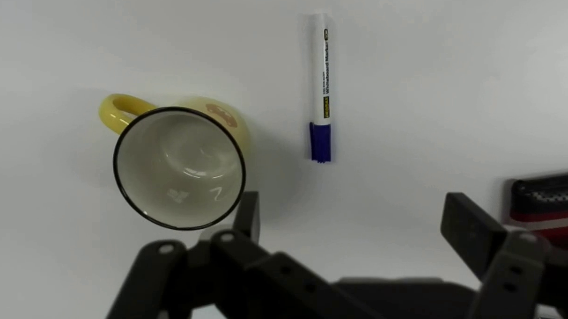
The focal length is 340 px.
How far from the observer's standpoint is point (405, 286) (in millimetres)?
94

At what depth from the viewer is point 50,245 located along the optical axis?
1.221 feet

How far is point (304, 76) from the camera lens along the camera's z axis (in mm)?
312

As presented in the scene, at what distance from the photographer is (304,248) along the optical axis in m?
0.37

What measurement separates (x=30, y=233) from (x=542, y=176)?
53.4cm

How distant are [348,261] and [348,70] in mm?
207

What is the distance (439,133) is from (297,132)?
0.14 meters

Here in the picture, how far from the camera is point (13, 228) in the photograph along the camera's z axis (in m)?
0.36

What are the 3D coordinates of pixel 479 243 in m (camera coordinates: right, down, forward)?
(0.074, 0.032, 0.129)

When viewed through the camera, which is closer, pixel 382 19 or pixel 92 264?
pixel 382 19

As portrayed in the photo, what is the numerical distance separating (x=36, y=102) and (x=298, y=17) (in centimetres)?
25.1

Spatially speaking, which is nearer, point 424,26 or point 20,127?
point 424,26

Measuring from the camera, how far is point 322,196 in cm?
35.2

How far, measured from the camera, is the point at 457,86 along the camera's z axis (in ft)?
1.04

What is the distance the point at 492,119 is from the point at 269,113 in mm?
213

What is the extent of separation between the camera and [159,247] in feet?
0.35

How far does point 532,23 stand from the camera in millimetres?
298

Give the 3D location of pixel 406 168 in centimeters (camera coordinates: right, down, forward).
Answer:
(12.3, 0.9, 34.2)

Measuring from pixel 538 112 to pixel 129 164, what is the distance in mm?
367

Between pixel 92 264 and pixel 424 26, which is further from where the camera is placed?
pixel 92 264

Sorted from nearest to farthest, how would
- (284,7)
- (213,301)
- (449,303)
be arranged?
(449,303) < (213,301) < (284,7)

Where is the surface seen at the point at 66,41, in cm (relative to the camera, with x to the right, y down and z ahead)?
(-18.8, -10.3, 30.3)

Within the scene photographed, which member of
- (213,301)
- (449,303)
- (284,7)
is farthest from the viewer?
(284,7)
